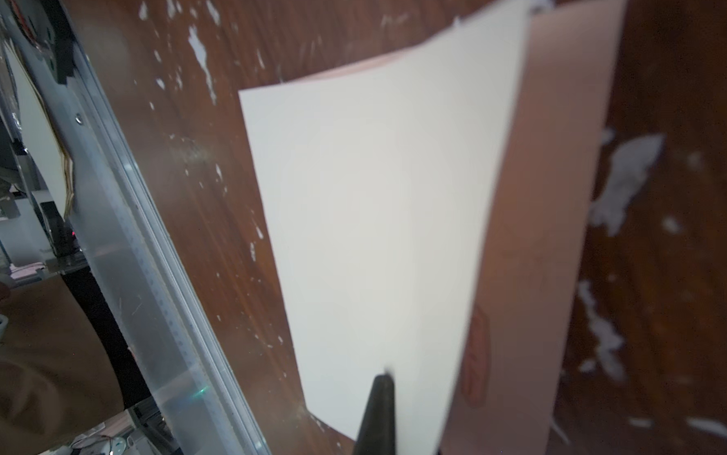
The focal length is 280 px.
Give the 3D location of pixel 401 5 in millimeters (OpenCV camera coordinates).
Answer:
(10, -50, 68)

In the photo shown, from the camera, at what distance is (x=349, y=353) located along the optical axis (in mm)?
119

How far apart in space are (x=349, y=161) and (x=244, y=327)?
154 millimetres

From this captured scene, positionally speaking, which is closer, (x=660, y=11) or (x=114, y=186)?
(x=660, y=11)

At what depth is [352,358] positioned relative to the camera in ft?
0.387

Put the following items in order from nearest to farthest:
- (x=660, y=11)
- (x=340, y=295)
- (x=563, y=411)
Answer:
(x=660, y=11) < (x=563, y=411) < (x=340, y=295)

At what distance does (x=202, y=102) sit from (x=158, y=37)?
44 millimetres

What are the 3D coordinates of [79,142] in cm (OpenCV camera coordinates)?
(-28.2, -7.8, 28.9)

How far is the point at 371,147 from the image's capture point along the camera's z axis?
3.16 inches

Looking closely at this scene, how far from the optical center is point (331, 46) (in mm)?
83

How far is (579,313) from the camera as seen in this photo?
6.1 centimetres

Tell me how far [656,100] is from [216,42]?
0.142 meters

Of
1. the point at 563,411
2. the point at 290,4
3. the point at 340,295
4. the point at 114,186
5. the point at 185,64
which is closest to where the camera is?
the point at 563,411

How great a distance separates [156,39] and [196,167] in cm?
6.0

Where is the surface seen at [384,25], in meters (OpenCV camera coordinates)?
(0.006, -0.048, 0.072)

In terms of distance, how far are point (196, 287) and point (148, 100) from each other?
0.128 m

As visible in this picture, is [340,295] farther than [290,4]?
Yes

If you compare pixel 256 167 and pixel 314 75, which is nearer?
pixel 314 75

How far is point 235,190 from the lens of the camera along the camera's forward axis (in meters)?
0.144

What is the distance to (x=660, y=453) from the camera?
0.057 m

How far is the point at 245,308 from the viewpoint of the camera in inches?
7.13

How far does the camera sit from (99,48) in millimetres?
201
